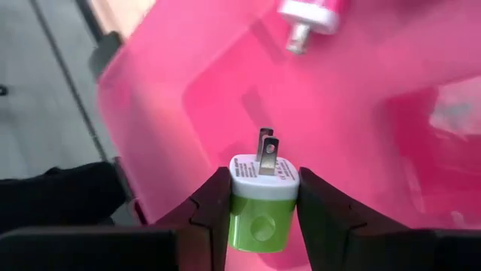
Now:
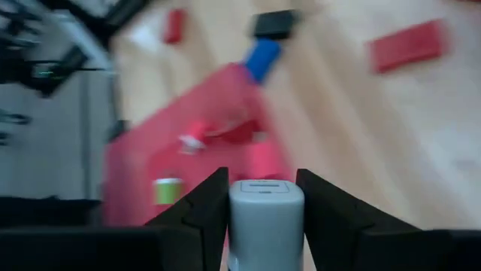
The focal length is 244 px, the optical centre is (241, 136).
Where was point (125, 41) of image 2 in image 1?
out of view
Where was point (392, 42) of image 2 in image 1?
out of view
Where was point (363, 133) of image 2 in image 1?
out of view
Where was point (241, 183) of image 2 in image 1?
moved
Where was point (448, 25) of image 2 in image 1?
out of view
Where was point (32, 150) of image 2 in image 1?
[31, 120]
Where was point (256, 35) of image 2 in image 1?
out of view
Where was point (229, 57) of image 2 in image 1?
out of view
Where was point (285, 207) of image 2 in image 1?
moved
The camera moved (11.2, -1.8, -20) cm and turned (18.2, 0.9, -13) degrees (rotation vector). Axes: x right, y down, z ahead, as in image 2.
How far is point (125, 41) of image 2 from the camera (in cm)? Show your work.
Match in image 1: out of view, so can't triangulate
Depth ≈ 55.0 cm
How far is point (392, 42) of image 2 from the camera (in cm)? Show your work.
Match in image 1: out of view, so can't triangulate
Depth ≈ 25.0 cm
